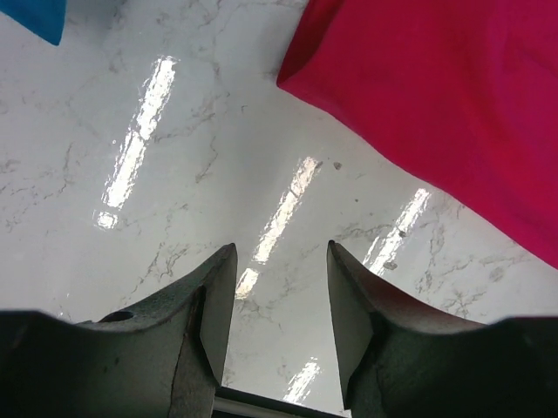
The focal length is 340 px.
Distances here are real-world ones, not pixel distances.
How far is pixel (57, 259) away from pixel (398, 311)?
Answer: It's about 20.1 cm.
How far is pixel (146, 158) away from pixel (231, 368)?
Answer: It's about 16.2 cm.
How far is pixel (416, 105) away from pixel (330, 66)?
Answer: It's about 6.2 cm.
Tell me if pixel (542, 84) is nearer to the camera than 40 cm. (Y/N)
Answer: Y
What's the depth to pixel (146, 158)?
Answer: About 18.9 cm from the camera.
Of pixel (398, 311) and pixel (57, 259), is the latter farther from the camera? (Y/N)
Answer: Y
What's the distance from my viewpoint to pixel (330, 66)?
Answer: The depth is 17.5 cm.
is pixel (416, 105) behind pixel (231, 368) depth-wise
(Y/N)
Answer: N
